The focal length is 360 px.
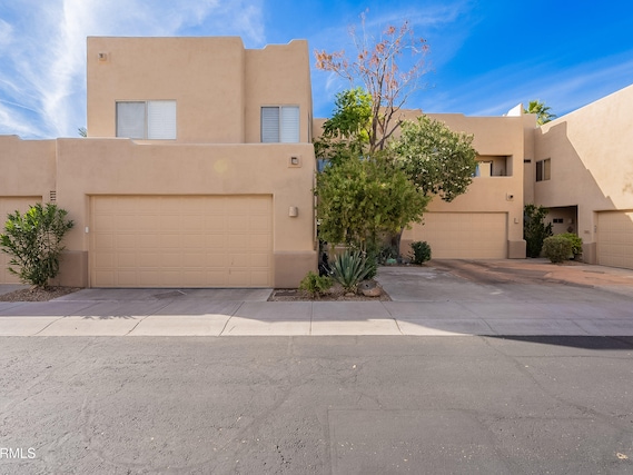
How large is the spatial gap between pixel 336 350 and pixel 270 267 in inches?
210

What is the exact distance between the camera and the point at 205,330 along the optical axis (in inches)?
260

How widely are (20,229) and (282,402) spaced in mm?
8903

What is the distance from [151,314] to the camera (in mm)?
7613

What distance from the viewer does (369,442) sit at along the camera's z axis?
10.7ft

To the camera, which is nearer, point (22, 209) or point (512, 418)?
point (512, 418)

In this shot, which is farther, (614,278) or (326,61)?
(326,61)

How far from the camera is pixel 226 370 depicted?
15.9 feet

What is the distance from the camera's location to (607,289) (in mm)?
10294

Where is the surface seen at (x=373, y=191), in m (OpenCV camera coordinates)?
(1.34, -1.08, 8.64)

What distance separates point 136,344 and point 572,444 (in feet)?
19.1

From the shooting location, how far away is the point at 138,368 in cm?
486

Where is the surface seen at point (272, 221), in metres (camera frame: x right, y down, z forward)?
(-1.29, -0.45, 10.58)

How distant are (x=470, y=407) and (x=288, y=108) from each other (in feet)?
38.0

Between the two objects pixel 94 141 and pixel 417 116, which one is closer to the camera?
pixel 94 141

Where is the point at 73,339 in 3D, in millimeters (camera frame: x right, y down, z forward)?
(-4082, 1721, 6081)

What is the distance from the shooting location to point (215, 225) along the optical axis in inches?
416

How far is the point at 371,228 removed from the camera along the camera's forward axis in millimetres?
9341

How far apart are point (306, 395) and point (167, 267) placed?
25.4ft

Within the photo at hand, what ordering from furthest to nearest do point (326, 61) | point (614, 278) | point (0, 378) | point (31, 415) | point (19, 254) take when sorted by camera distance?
1. point (326, 61)
2. point (614, 278)
3. point (19, 254)
4. point (0, 378)
5. point (31, 415)

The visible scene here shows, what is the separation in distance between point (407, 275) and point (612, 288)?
5.81 m

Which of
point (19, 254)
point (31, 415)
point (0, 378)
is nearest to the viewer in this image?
point (31, 415)

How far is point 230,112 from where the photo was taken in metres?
12.6
